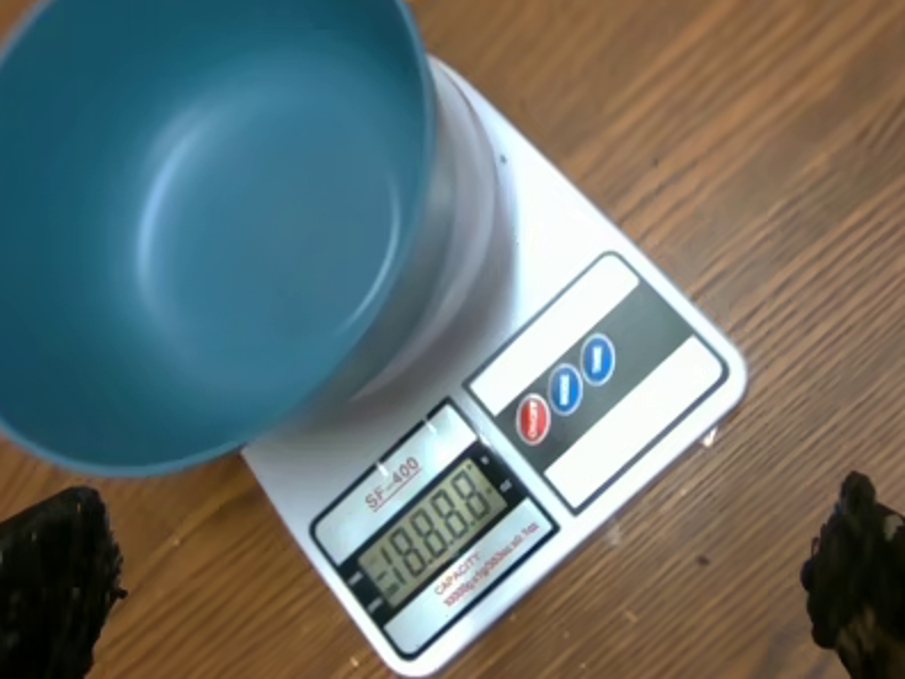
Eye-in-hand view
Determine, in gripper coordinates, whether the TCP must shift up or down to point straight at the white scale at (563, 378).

down

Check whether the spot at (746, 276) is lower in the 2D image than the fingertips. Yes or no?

no

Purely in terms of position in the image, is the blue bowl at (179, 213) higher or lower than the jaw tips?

higher

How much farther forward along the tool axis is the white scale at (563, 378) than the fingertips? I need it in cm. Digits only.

13.2

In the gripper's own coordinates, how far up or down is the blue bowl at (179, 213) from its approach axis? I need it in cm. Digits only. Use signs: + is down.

3.2

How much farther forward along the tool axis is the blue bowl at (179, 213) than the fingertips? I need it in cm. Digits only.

18.8

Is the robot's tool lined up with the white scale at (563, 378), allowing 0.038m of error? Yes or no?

no

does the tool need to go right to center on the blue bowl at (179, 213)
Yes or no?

no

